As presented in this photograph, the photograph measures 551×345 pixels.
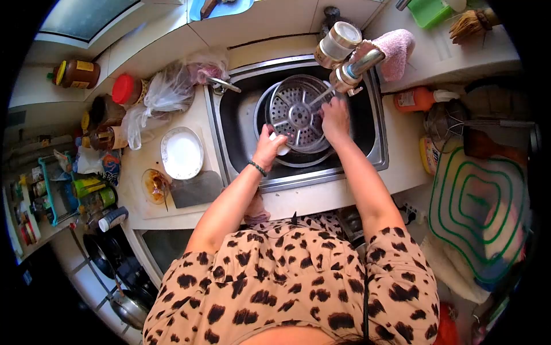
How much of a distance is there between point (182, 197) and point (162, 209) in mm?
122

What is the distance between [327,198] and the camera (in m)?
0.522

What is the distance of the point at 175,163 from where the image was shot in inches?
19.85

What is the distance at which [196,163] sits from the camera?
1.624 feet

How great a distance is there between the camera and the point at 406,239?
209 mm

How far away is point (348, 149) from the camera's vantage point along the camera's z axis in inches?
15.67

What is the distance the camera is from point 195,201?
547mm

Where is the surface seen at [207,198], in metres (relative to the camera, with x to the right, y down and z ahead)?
(-0.209, 0.097, 0.538)

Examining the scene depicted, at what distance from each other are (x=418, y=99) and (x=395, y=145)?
19.3cm

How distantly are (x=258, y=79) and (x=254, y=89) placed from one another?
1.82 inches

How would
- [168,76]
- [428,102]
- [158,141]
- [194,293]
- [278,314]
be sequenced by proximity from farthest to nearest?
[158,141] → [168,76] → [428,102] → [194,293] → [278,314]

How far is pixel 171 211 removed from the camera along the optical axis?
0.563 m

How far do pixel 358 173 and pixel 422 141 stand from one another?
35.9 cm

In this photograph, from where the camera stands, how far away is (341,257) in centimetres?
21.7

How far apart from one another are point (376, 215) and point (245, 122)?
545 mm

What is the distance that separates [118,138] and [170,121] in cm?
22.1

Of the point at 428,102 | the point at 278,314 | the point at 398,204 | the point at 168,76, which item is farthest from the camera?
the point at 398,204

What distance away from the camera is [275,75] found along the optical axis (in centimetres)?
63.3

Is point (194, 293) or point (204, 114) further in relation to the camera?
point (204, 114)

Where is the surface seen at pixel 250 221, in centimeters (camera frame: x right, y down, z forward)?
(-7.2, 16.8, 54.1)

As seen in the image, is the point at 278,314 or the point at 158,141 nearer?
the point at 278,314

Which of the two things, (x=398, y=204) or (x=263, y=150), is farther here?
(x=398, y=204)

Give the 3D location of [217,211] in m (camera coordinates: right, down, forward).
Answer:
(-0.118, 0.093, 0.356)
